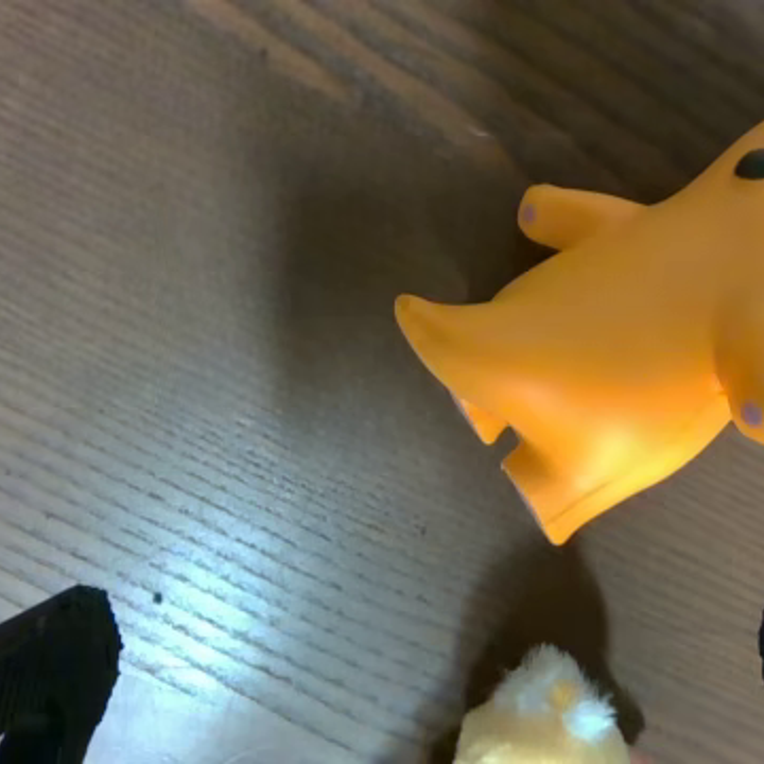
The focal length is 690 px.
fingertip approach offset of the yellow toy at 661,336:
7.1 centimeters
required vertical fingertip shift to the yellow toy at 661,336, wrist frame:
up: 1.4 centimeters
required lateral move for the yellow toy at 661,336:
right
